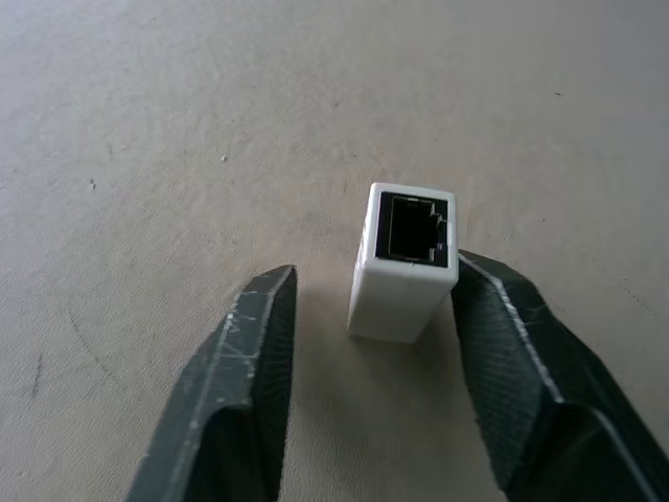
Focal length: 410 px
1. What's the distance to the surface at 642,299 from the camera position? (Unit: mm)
102
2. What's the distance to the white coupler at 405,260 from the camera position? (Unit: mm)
75
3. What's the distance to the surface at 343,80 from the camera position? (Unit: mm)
144
